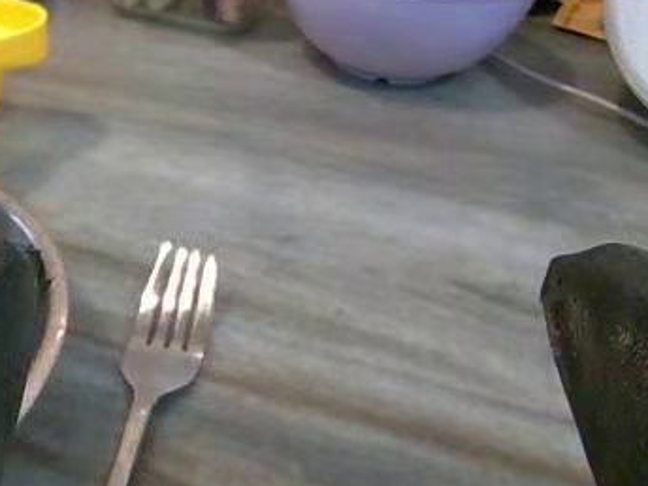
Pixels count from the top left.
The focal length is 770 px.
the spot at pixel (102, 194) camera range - 11.9 in
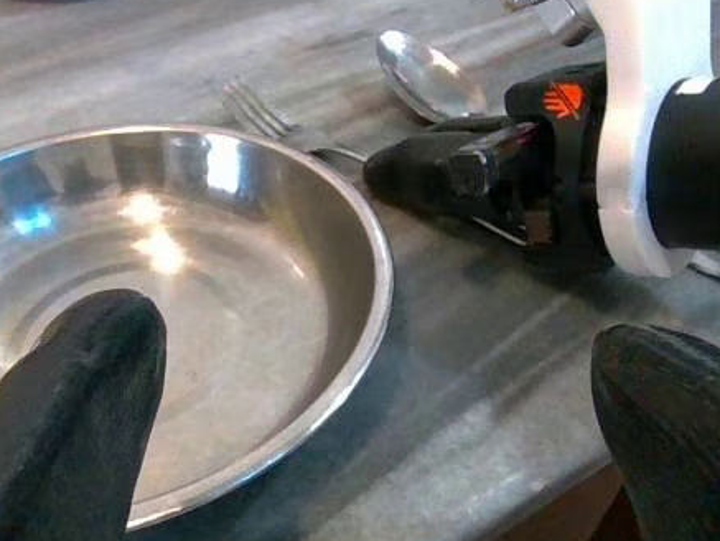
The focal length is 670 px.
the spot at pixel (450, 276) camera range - 9.1 in
